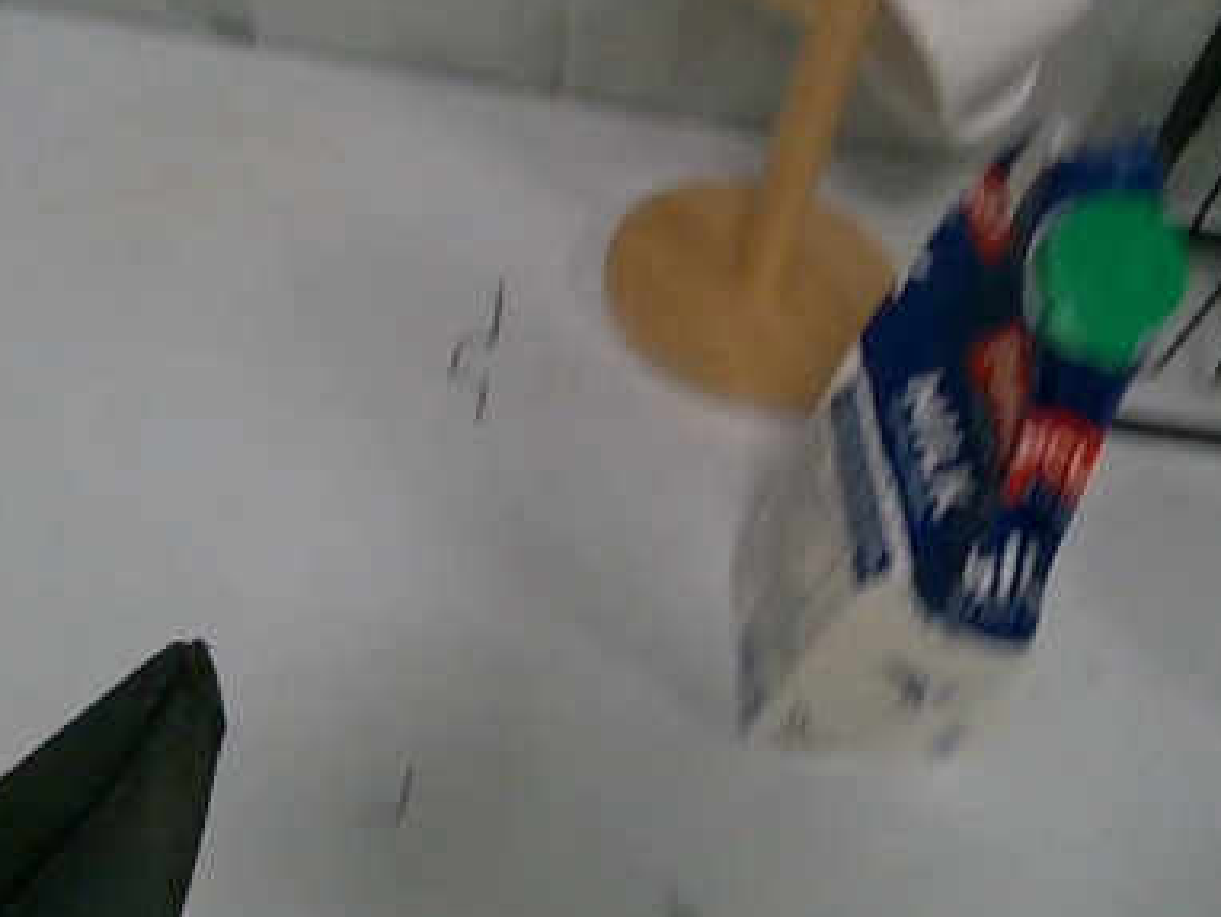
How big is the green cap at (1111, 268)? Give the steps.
True span ≈ 3.6 cm
Edges: (1055, 343), (1159, 205)
Span in pixels = sqrt((1159 - 1055)^2 + (343 - 205)^2) = 173 px
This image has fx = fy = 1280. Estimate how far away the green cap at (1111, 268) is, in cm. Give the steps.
Depth = focal length * true span / span in pixels = 1280 * 3.6 / 173 = 26.6 cm
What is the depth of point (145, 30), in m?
0.601
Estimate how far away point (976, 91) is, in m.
0.439
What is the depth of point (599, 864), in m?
0.369
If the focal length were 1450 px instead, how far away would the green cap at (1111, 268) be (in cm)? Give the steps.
Depth = focal length * true span / span in pixels = 1450 * 3.6 / 173 = 30.2 cm
